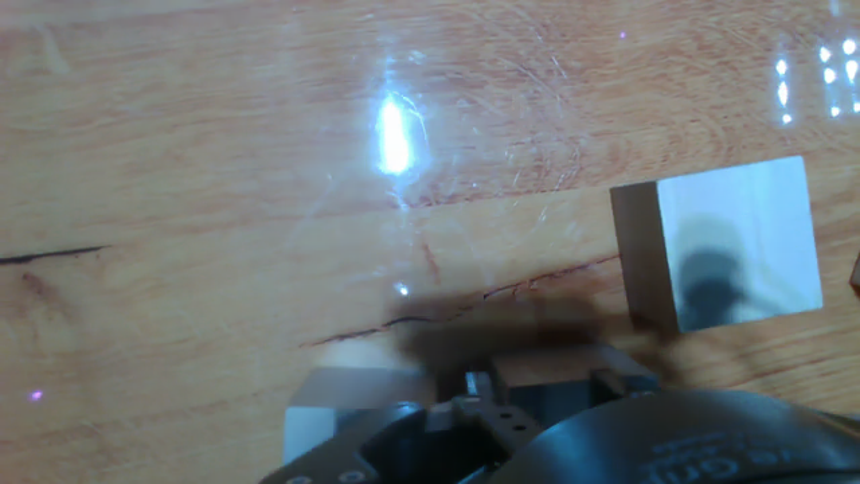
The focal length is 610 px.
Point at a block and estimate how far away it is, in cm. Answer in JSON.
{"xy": [715, 235], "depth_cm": 23.6}
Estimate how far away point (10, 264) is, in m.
0.282
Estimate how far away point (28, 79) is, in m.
0.278
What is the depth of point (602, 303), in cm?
29.5
